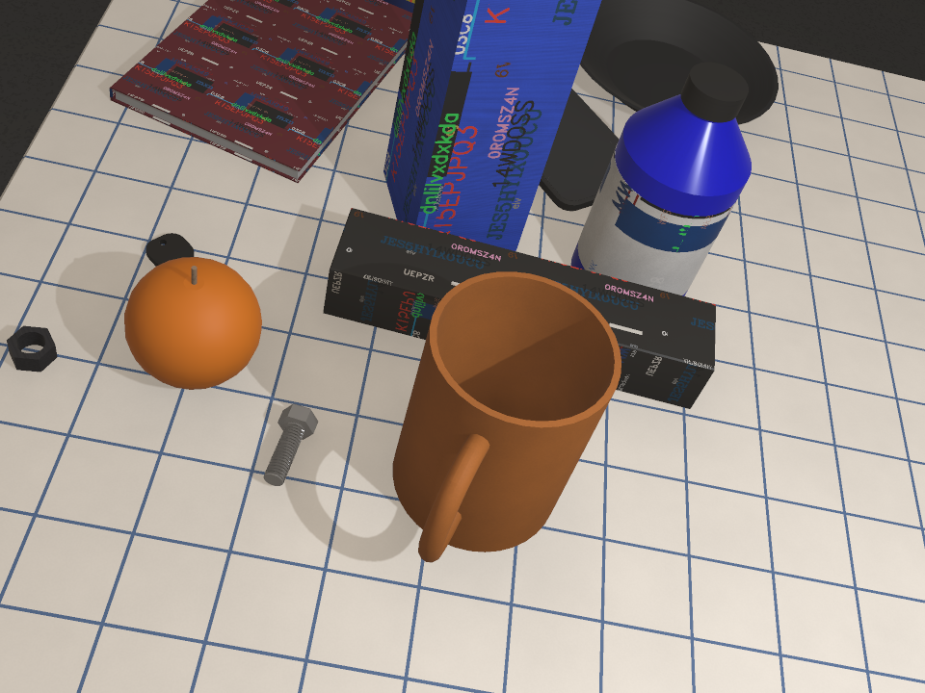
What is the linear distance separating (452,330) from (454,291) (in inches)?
1.17

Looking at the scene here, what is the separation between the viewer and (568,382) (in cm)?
49.4

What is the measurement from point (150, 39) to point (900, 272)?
1.638ft

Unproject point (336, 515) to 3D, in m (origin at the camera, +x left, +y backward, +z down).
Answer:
(0.058, -0.494, 0.078)

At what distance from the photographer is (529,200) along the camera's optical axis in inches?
23.07

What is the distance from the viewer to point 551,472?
0.450 m

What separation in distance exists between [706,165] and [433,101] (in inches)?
5.50

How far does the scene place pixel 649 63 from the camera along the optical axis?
0.762m

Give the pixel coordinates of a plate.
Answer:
(666,49)

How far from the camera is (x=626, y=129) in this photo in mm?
550

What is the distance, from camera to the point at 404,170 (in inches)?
23.44

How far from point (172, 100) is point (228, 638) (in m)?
0.333

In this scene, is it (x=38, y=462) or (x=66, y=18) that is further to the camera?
(x=66, y=18)

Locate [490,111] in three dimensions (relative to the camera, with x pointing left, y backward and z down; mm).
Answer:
(-14, -527, -116)

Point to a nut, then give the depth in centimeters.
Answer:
[31, 339], 51.5 centimeters

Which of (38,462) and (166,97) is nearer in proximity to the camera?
(38,462)

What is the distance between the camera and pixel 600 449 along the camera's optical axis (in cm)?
54.6

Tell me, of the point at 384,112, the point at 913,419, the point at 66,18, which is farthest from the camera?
the point at 66,18

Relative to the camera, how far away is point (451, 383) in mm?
421
